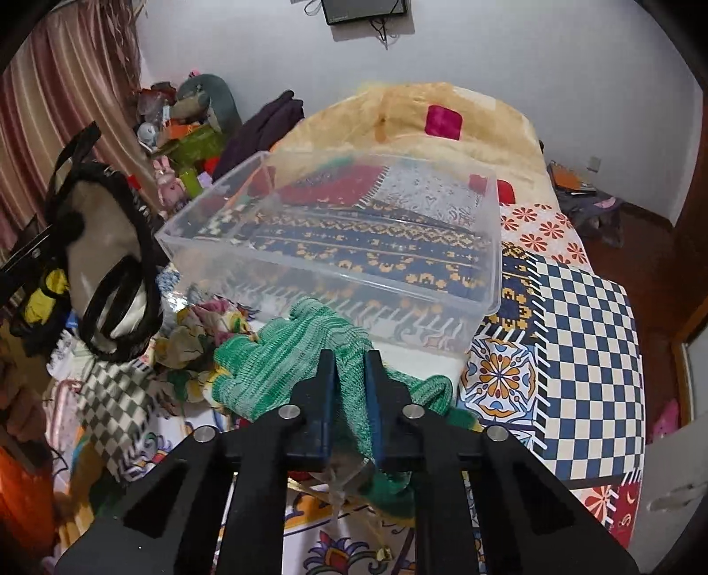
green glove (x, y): (x=283, y=358)
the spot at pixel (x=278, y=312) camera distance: 21.1 cm
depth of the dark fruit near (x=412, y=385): Not in view
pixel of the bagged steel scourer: Not in frame
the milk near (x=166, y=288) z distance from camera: Not visible
